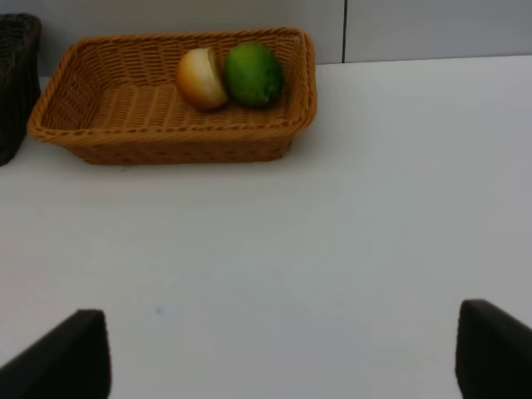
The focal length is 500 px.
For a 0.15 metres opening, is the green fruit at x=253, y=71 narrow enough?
Yes
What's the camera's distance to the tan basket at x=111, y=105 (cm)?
About 60.9 centimetres
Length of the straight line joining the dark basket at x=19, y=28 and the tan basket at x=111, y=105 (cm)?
About 13.5 centimetres
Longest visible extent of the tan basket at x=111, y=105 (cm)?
About 28.9 centimetres
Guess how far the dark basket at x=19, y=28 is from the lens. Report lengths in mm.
About 591 millimetres
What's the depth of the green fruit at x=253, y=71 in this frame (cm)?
About 54.6 centimetres
